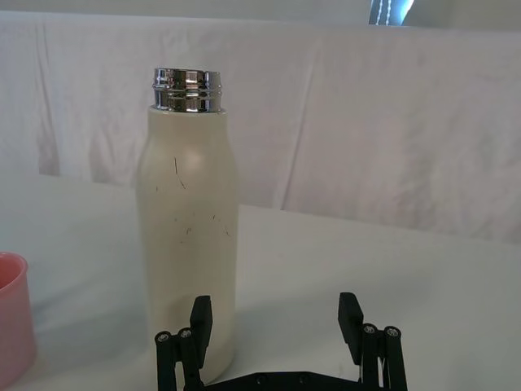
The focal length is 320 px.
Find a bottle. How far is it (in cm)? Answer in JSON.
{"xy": [187, 171], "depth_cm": 18.3}
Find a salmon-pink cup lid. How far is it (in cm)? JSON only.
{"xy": [17, 334], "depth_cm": 23.2}
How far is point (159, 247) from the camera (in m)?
0.196
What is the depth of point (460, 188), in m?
0.546
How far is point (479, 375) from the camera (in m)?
0.268
